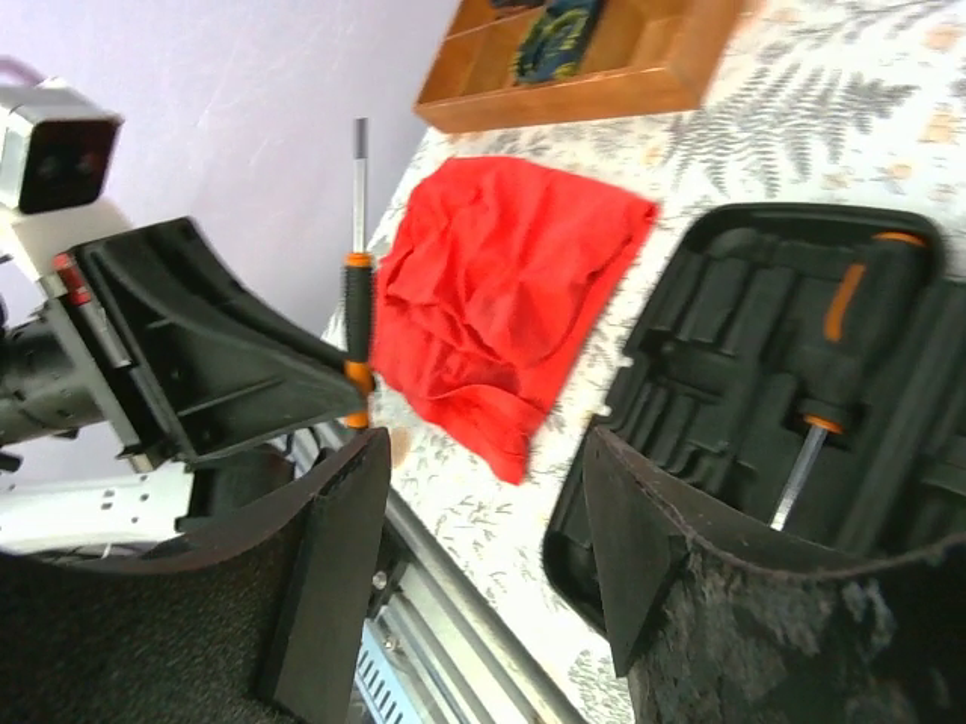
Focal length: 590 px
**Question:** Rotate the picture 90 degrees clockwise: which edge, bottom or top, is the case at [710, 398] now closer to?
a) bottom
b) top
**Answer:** a

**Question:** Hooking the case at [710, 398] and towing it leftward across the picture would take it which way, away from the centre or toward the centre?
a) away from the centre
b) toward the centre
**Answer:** b

